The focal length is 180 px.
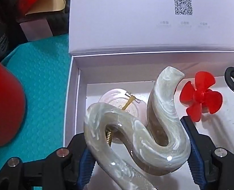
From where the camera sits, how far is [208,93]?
0.16m

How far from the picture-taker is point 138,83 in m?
0.20

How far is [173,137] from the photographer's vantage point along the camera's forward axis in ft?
0.30

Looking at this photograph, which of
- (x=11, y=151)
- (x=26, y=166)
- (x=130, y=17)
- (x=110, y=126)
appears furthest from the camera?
(x=11, y=151)

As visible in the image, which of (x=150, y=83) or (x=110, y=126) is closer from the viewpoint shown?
(x=110, y=126)

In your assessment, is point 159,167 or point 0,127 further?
point 0,127

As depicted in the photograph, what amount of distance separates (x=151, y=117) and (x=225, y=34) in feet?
0.40

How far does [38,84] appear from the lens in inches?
8.25

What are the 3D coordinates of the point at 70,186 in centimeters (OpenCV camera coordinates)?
(-2.2, 4.3, 7.1)

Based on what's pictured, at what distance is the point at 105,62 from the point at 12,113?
12.1 centimetres

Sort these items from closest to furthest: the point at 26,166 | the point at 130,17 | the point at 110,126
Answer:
the point at 26,166, the point at 110,126, the point at 130,17

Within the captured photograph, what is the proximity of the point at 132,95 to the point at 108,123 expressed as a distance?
104 mm

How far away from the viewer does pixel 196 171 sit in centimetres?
7.7

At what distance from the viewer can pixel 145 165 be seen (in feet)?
0.29

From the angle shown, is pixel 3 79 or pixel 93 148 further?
pixel 3 79

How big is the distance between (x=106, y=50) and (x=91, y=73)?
0.04m

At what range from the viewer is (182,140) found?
89 millimetres

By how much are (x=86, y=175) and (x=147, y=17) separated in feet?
0.45

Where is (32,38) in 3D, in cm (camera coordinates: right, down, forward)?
(-13.0, -8.0, 23.1)

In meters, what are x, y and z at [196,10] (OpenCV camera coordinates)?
(0.077, -0.083, 0.144)

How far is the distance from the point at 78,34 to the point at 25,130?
13.1cm

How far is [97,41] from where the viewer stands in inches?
6.03

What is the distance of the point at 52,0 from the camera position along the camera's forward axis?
0.18 m
